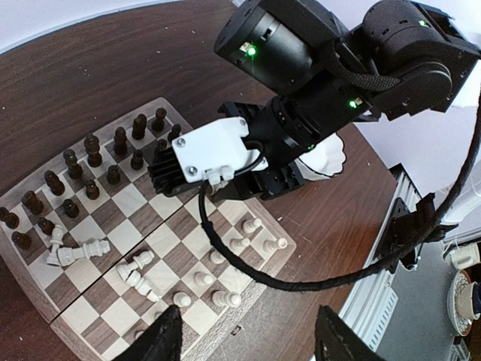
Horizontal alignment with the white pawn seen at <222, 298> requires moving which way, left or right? It's left for the white pawn seen at <222, 298>.
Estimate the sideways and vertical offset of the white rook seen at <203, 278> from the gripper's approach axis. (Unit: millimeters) In the gripper frame, pointing the fingers straight at the white rook seen at <203, 278> calls for a shift of 51 mm to the left and 114 mm down.
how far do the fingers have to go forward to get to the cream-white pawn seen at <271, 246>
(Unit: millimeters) The cream-white pawn seen at <271, 246> is 191 mm ahead.
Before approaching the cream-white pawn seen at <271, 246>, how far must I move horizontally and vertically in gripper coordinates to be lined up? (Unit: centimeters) The alignment correction needed for the cream-white pawn seen at <271, 246> in the tool frame is 2.8 cm to the right and 10.8 cm down.
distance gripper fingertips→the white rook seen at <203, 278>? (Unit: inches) 7.3 in.
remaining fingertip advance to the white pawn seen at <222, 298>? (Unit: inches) 5.0 in in the pointing direction.
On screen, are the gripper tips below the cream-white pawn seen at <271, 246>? Yes.
